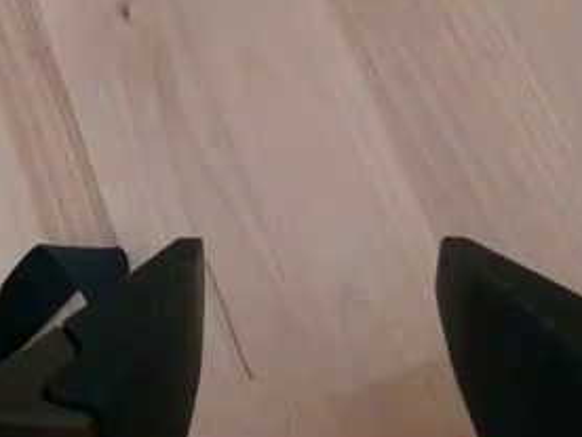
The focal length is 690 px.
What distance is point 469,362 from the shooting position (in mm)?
98

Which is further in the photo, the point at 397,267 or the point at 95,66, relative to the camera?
the point at 95,66

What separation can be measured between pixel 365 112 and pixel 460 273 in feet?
0.39

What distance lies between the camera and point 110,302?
0.08m

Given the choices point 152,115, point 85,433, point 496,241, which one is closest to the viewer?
point 85,433

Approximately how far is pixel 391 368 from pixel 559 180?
2.85 inches

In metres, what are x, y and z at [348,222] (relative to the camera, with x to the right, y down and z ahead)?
(0.017, 0.001, 0.209)

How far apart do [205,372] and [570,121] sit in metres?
0.13

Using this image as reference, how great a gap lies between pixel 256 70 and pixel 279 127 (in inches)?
0.81

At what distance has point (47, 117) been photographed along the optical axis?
0.23m

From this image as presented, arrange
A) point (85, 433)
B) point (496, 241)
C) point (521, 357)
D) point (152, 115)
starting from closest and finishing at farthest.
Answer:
1. point (85, 433)
2. point (521, 357)
3. point (496, 241)
4. point (152, 115)

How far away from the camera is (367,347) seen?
0.20 meters

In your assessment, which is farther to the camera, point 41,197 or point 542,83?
point 41,197

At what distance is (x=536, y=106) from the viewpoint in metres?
0.20

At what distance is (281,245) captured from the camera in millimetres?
213

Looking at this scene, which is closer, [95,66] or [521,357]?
[521,357]

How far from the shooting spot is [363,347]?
0.21m

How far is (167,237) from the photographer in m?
0.22

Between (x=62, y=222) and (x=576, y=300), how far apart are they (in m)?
0.18

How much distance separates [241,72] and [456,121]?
69 mm

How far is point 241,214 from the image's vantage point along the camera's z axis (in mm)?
216

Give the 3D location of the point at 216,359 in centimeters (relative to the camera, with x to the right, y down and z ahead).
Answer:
(-2.3, 4.3, 21.4)

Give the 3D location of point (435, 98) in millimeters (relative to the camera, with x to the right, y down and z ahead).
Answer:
(44, -37, 207)
